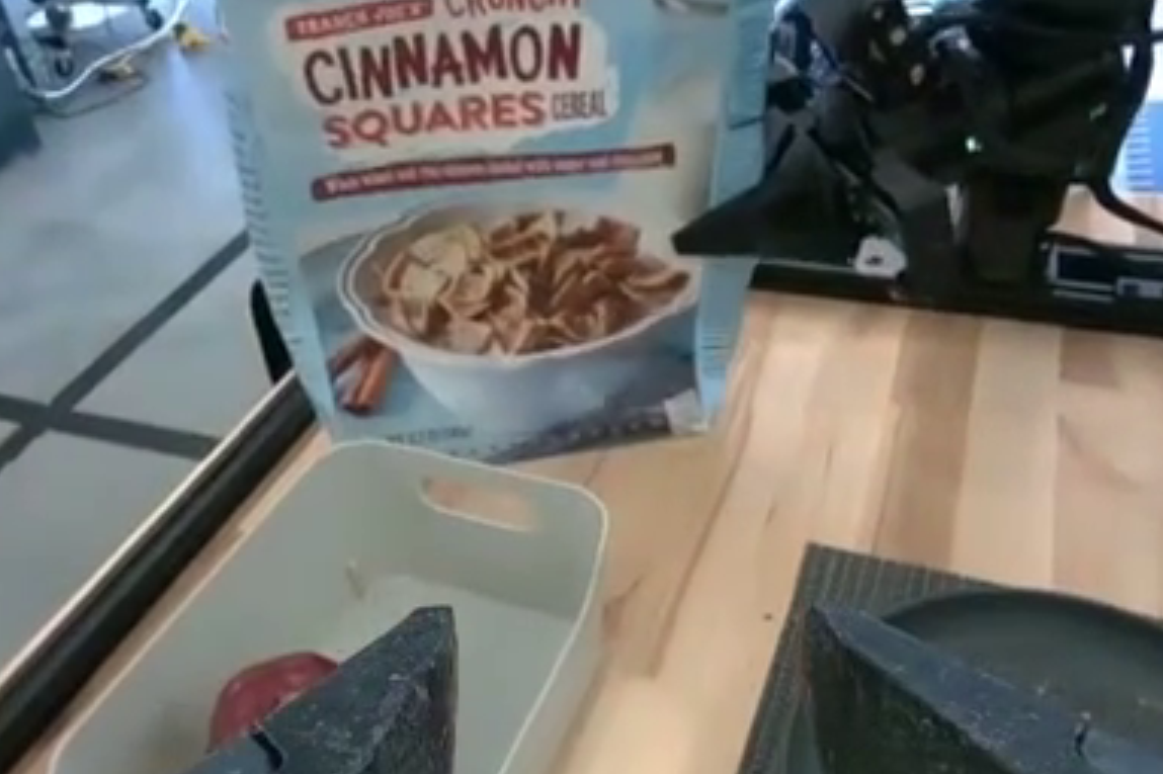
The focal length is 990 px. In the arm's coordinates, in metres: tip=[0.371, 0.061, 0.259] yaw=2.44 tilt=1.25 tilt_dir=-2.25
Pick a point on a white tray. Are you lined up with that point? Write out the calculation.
White tray: pixel (405, 529)
Where the gripper would land if it went straight down: below the image
Offset right in the image ≈ -0.091 m
Offset up in the image ≈ 0.275 m
Image right, in the arm's axes = (cos(yaw), sin(yaw)) = (cos(2.44), sin(2.44)) = (-0.764, 0.645)
Image up, in the arm's axes = (-sin(yaw), cos(yaw)) = (-0.645, -0.764)
Move = offset right × image right + offset up × image up = -0.091 × (-0.764, 0.645) + 0.275 × (-0.645, -0.764) = (-0.108, -0.269) m
Goal = tip + move = (0.371, 0.061) + (-0.108, -0.269) = (0.263, -0.208) m
Distance to move = √((-0.108)² + (-0.269)²) = 0.290 m
Lined up (within 0.02 m)? 0.290 ≥ 0.02, so no
